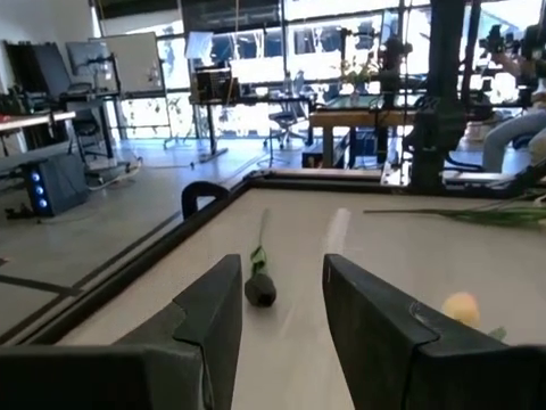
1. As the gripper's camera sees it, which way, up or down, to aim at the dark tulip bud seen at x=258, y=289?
Down.
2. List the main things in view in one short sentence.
There are black gripper fingers, flowers on a pale tabletop, desks, a whiteboard, a chair, large windows and part of a person.
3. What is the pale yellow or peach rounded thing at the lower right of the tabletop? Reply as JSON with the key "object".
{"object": "flower head"}
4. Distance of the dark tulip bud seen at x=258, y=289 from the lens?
39.6 centimetres.
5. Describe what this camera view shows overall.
A black two-fingered gripper reaches over a pale tabletop with a dark edge, where a few flowers are lying. Beyond the table is a workshop or lab with desks, equipment and a whiteboard, lit by large windows. Part of a seated person can be seen at the right edge.
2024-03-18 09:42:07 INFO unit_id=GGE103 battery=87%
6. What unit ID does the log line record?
GGE103
